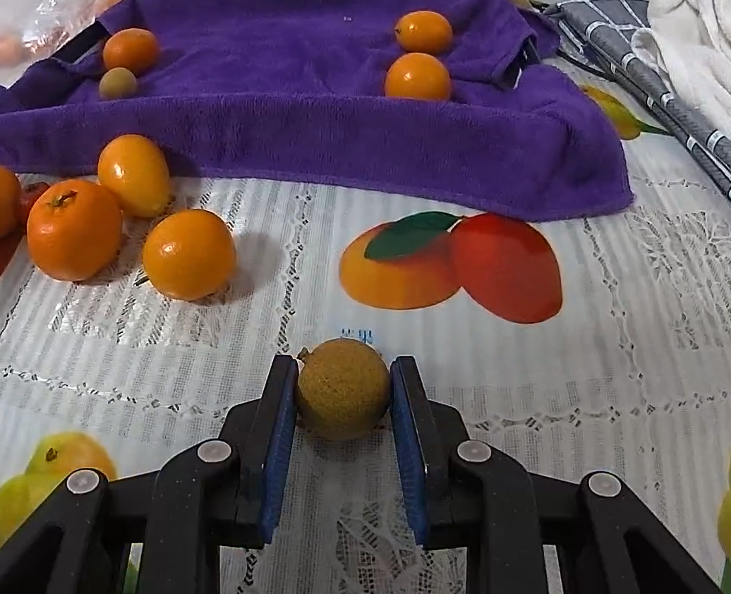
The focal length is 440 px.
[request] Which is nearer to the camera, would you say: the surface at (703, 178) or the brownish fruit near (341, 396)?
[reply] The brownish fruit near (341, 396) is nearer the lens.
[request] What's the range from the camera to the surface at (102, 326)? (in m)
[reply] It's about 0.14 m away.
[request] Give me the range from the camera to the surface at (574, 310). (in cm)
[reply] 15 cm.
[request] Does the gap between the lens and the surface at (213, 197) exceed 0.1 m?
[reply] Yes.
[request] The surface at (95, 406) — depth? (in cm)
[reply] About 12 cm from the camera.
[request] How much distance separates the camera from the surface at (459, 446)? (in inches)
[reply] Somewhere near 3 in.
